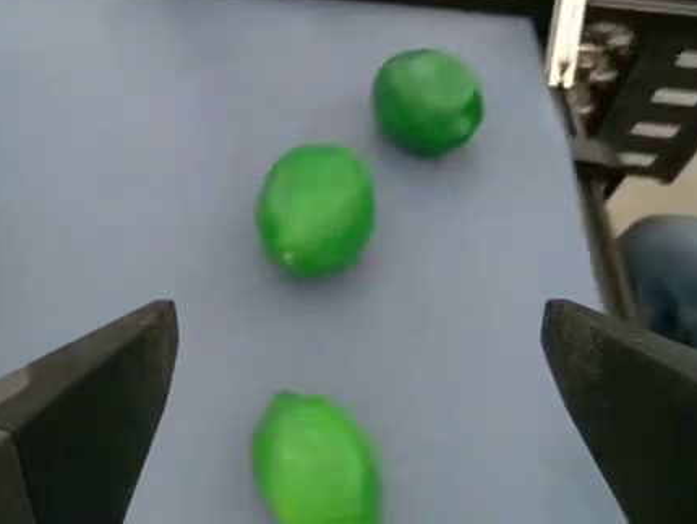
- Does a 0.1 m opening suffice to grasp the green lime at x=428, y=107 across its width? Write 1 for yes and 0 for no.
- 1
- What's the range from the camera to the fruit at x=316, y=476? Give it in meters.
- The z-distance from the camera to the fruit at x=316, y=476 is 0.203 m.
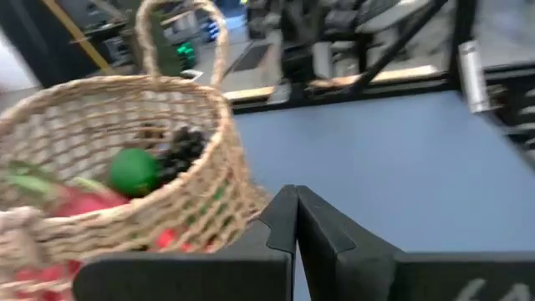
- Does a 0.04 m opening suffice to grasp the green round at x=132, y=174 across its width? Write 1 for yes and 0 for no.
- 0
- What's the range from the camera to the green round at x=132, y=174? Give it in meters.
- The z-distance from the camera to the green round at x=132, y=174 is 0.350 m.
